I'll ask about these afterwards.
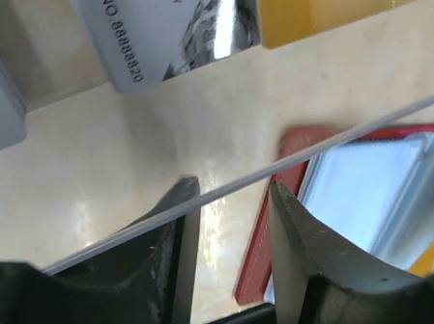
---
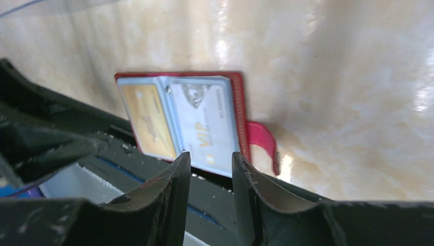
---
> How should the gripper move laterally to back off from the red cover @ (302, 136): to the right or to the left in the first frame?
Left.
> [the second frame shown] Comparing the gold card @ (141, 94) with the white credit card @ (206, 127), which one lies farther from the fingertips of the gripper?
The gold card.
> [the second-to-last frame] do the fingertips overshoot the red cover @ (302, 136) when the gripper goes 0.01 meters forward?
No.
